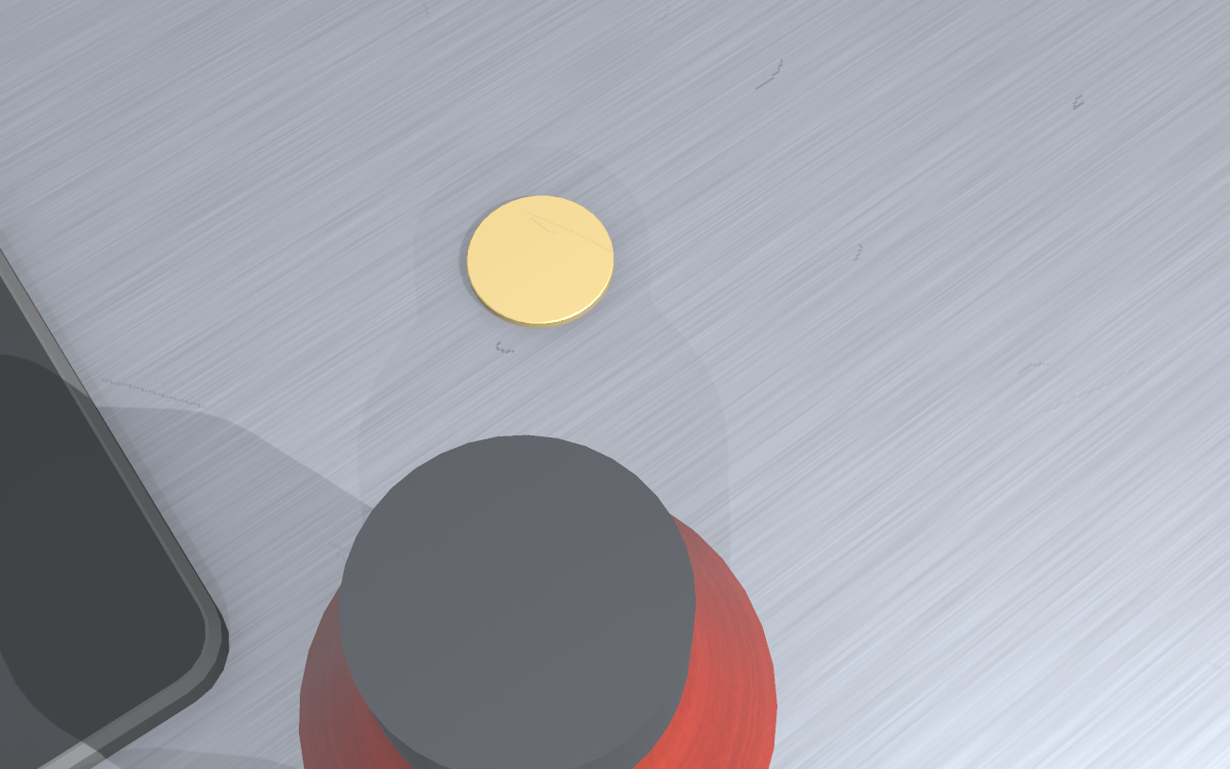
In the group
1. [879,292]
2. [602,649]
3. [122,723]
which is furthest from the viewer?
[879,292]

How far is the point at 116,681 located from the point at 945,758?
123mm

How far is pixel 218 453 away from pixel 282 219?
0.045 meters

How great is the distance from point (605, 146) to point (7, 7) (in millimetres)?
117

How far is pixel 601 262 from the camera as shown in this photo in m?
0.270

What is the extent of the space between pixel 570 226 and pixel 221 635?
0.296 ft

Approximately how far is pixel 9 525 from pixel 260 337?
50mm

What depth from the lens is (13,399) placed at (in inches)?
9.96

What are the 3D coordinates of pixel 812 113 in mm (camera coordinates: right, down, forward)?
(36, -49, 285)

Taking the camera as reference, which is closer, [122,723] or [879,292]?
[122,723]

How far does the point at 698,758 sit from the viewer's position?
5.83 inches

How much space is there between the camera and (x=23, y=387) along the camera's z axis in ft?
0.832

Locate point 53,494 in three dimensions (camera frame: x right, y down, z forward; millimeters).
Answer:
(-87, 17, 246)

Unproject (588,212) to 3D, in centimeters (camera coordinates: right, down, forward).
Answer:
(-0.5, -3.0, 27.4)

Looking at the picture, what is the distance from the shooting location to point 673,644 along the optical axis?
131mm

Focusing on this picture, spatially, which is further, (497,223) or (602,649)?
(497,223)

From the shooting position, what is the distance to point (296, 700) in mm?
240

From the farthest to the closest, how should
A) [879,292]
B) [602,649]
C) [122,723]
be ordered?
[879,292], [122,723], [602,649]

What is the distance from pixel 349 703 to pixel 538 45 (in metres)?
0.170

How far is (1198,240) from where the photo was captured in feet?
0.896

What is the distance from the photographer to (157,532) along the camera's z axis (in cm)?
24.3

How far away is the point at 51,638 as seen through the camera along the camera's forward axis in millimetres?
236

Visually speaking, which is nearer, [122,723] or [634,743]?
[634,743]
